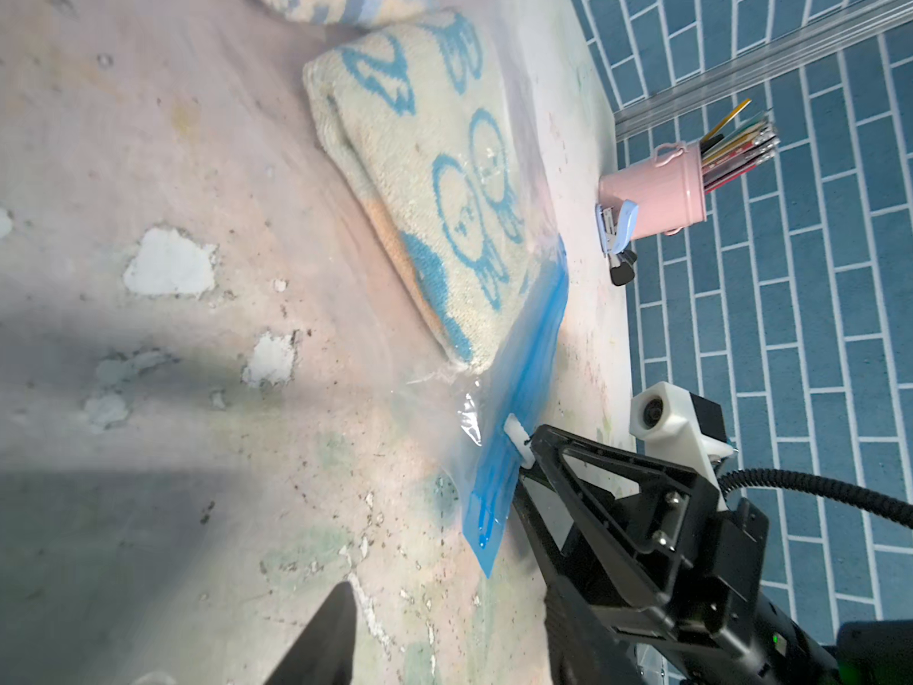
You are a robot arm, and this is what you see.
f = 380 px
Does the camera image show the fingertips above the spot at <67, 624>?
yes
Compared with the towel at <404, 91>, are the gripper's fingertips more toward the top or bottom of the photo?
bottom
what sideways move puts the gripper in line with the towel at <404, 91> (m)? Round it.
0.02 meters to the left
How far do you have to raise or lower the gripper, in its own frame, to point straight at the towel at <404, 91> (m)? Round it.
0.11 meters up
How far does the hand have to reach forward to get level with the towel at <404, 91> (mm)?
113 millimeters
